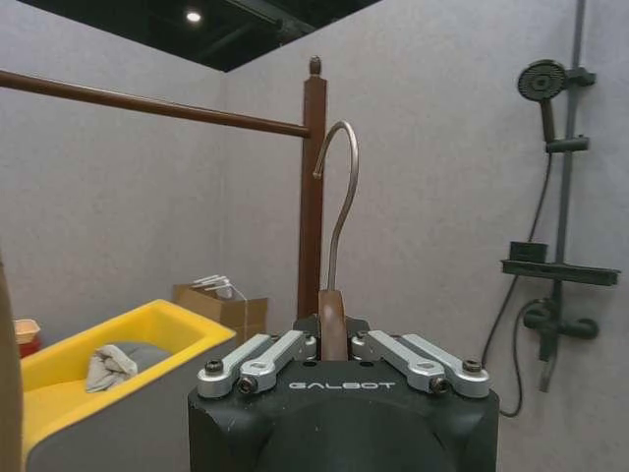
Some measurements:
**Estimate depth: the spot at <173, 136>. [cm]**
234.3 centimeters

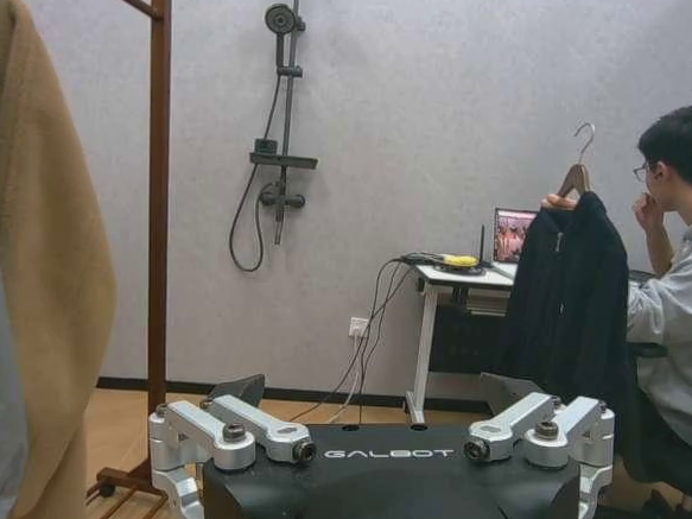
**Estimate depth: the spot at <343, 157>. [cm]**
206.9 centimeters

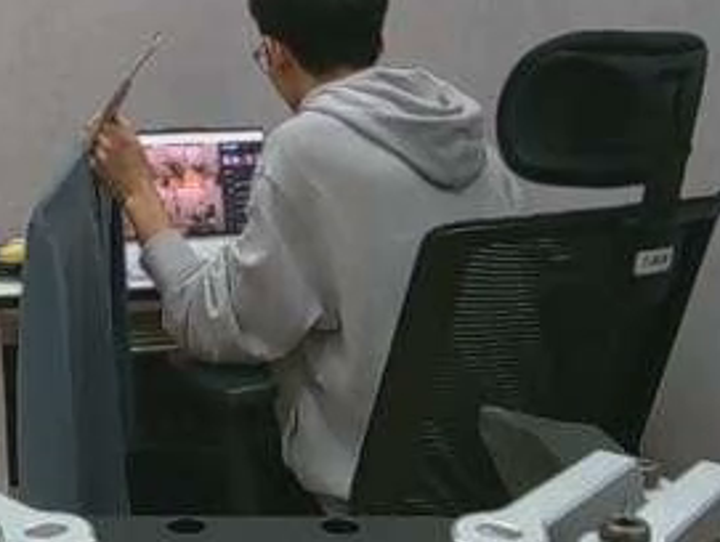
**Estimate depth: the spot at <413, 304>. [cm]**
110.6 centimeters

